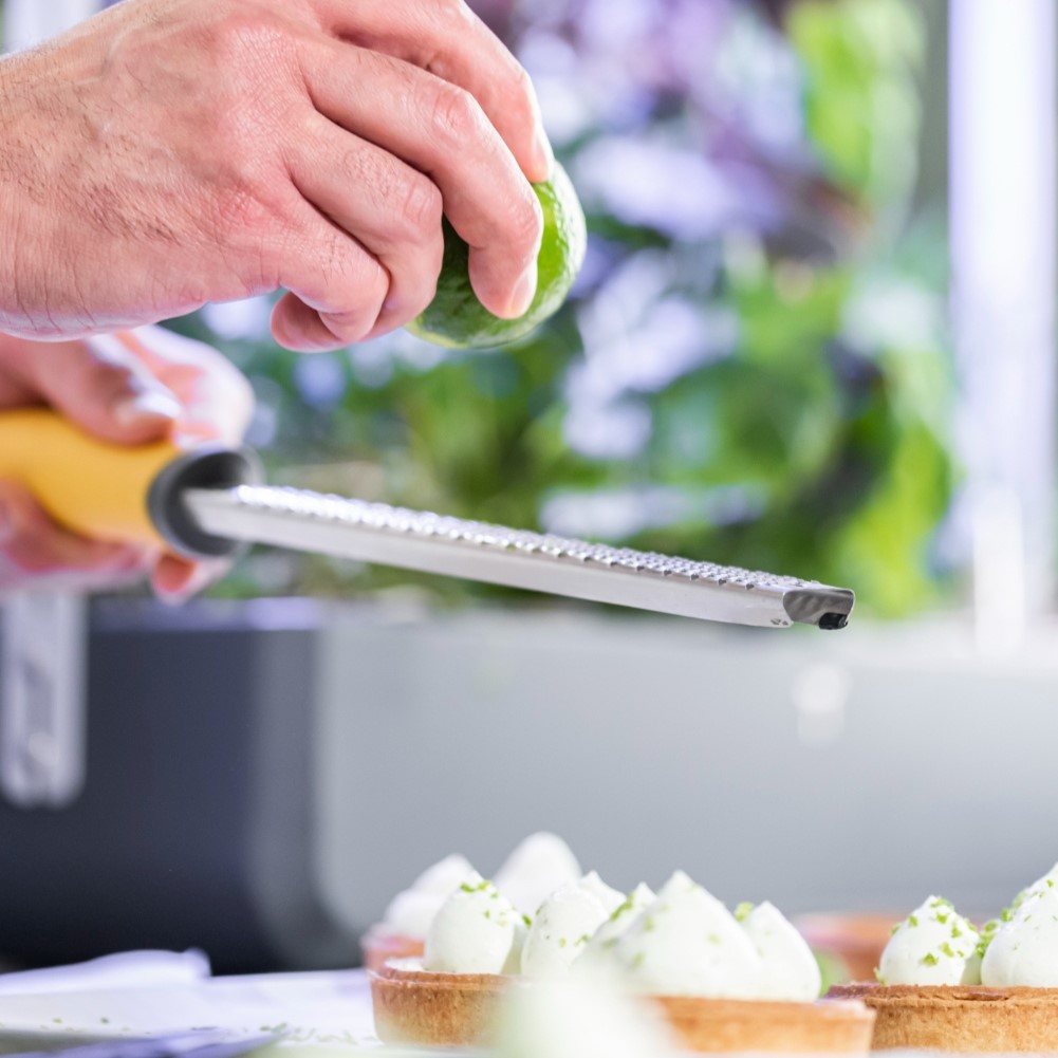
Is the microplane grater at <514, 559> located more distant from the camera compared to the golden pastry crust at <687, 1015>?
yes
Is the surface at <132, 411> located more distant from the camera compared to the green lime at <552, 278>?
yes
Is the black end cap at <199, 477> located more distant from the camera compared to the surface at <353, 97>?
yes
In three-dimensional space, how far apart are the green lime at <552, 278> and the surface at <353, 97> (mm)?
102 millimeters
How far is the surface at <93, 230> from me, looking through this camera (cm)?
62.8 centimeters
